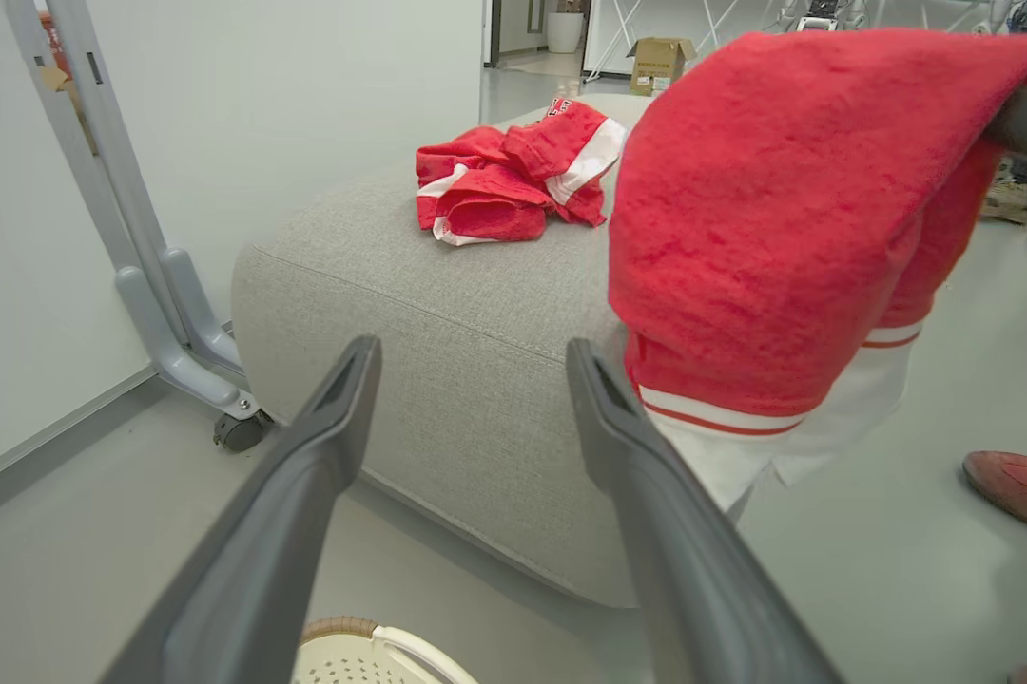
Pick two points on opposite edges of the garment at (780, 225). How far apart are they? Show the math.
Physical span: about 13.1 cm
Edges: (624, 158), (934, 292)
Apparent span = sqrt((934 - 624)^2 + (292 - 158)^2) = 338 px
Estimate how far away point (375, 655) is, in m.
0.350
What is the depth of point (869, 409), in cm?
21.9
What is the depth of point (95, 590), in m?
0.503
